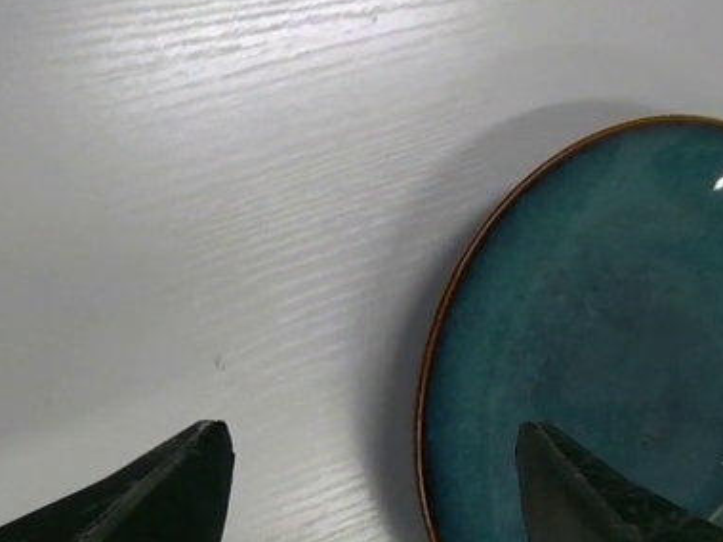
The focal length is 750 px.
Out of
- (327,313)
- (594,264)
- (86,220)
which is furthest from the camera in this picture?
(594,264)

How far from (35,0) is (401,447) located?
0.575 feet

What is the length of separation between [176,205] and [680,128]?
176mm

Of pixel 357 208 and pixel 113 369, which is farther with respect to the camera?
pixel 357 208

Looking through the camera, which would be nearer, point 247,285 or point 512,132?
point 247,285

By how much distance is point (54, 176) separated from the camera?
0.22m

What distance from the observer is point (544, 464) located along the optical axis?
0.392 ft

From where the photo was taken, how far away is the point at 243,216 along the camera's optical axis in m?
0.24

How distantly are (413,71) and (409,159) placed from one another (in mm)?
29

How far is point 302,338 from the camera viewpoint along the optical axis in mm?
244

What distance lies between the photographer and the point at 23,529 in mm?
90

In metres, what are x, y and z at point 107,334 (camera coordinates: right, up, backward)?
(-0.076, -0.019, -0.225)

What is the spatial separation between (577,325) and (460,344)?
0.177 feet

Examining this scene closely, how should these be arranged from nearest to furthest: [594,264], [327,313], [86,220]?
[86,220], [327,313], [594,264]

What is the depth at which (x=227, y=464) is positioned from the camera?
14.7 centimetres

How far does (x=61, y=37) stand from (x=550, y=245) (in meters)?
0.16

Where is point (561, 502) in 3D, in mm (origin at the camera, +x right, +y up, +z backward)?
(30, -34, -106)

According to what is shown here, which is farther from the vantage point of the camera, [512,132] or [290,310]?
[512,132]

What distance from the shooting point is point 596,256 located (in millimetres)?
270

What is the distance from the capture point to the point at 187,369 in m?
0.23

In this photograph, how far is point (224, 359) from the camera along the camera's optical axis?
0.24 meters

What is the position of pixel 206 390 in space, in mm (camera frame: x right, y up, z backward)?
(-48, -37, -234)

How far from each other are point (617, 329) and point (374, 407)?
3.88 inches
